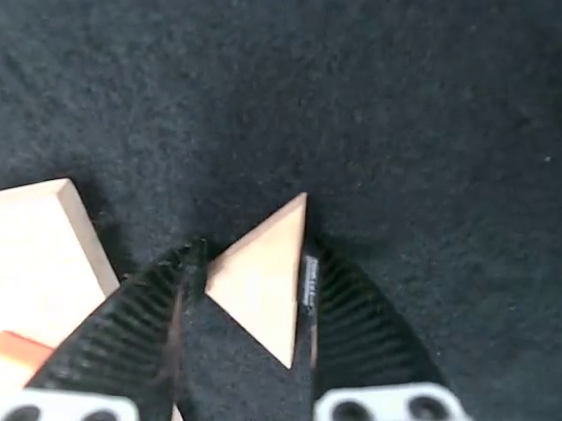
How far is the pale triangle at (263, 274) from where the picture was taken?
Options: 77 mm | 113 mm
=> 113 mm
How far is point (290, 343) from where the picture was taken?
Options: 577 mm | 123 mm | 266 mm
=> 123 mm
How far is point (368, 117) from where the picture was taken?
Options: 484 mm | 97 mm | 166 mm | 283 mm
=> 97 mm
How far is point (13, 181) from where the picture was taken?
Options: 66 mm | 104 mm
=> 104 mm
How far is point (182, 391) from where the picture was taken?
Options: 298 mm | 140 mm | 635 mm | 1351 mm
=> 140 mm
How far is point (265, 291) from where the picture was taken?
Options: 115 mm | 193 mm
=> 115 mm
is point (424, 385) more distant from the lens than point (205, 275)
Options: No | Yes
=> No
